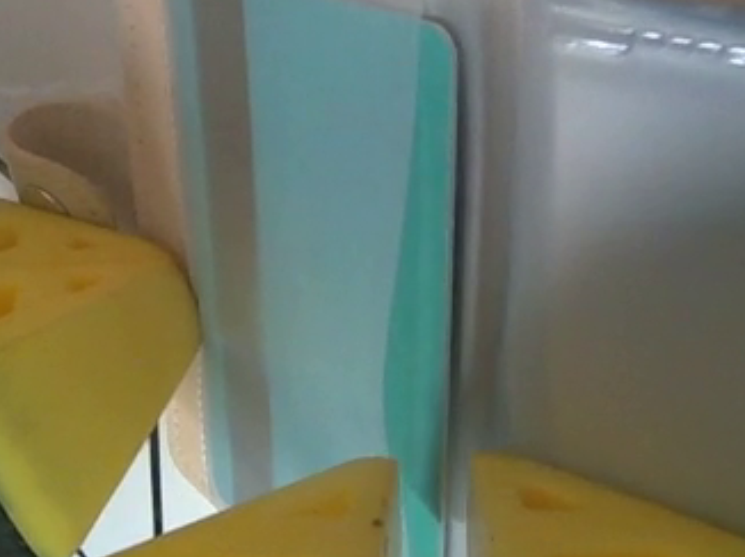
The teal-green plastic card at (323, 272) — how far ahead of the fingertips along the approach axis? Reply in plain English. Looks like 0.8 inches.
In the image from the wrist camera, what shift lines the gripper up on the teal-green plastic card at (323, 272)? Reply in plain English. That's 0.5 inches left and 0.6 inches up.
